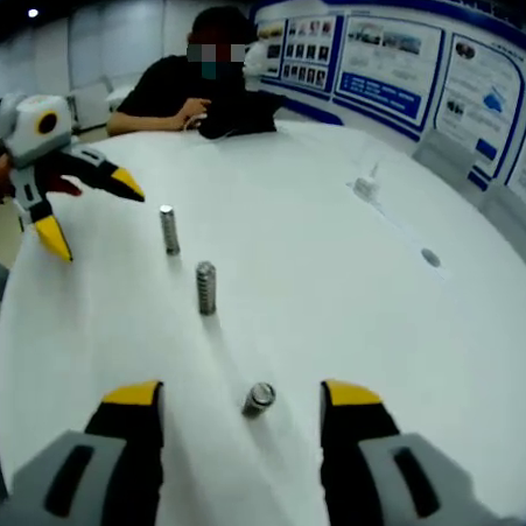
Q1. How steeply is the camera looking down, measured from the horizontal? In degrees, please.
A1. ~45°.

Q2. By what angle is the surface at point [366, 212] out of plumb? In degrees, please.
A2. ~90°.

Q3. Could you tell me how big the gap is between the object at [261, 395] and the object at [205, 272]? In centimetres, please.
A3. ~8 cm.

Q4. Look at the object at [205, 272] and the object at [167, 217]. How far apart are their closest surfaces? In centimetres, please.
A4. ~8 cm.

